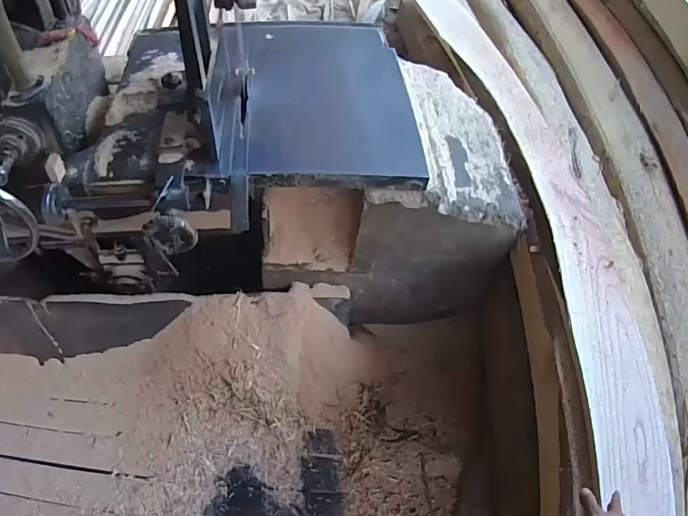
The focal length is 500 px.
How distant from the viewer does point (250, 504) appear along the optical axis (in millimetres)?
1355

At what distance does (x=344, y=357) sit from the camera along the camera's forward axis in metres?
1.538

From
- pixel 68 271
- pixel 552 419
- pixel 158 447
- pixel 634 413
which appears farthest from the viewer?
pixel 68 271

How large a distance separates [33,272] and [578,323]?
1.715 meters

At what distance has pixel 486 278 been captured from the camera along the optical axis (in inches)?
55.84

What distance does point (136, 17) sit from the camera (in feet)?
9.266

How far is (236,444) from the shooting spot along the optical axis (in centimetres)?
144.0

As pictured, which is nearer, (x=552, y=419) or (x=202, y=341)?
(x=552, y=419)

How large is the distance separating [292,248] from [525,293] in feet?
2.073

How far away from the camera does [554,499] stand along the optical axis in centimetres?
86.3

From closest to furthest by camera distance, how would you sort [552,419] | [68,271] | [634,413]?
[634,413]
[552,419]
[68,271]

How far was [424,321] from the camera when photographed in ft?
5.305

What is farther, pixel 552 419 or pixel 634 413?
pixel 552 419

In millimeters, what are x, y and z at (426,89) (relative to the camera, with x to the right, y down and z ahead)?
(261, -504, 1433)

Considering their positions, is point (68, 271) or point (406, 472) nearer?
point (406, 472)

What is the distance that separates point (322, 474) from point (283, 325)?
477 mm

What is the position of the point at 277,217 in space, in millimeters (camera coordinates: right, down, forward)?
(-177, -108, 1332)

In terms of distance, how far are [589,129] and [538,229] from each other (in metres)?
0.537

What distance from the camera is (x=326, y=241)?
138.8 centimetres

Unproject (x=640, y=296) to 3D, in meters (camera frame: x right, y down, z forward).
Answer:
(0.769, 0.068, 1.116)

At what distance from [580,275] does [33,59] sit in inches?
53.92

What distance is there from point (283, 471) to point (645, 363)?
108.0 cm

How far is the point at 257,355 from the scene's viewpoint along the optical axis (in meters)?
1.449
